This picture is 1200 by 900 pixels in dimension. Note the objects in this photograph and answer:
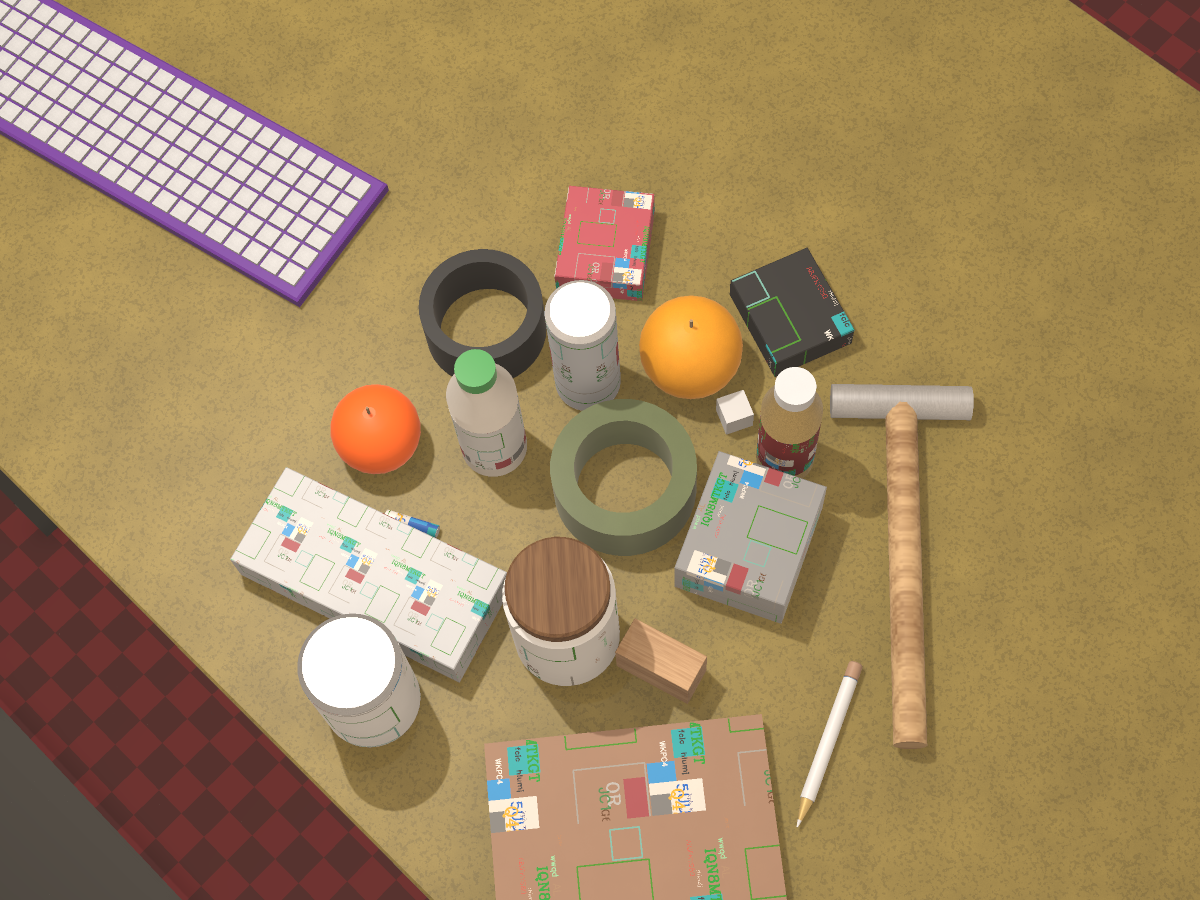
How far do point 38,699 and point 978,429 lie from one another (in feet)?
4.700

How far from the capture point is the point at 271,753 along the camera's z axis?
232.7 cm

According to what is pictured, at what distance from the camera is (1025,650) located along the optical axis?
1369mm

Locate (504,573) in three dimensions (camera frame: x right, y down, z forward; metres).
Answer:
(-0.072, 0.093, 1.368)

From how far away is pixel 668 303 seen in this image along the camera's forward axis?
1420 mm

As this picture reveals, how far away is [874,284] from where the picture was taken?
58.64 inches

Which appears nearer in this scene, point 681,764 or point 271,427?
point 681,764

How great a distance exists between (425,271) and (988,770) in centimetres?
60.6

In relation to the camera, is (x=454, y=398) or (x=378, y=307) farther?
(x=378, y=307)

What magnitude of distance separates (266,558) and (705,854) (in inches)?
15.68

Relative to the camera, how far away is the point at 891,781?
4.385 feet

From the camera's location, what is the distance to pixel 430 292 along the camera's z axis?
144.9cm

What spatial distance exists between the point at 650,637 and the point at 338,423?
294 millimetres

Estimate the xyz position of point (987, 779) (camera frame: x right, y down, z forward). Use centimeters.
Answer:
(28.6, 24.3, 133.4)

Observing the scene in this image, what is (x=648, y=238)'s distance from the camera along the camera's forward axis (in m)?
1.484

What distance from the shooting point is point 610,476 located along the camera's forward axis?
4.710 ft
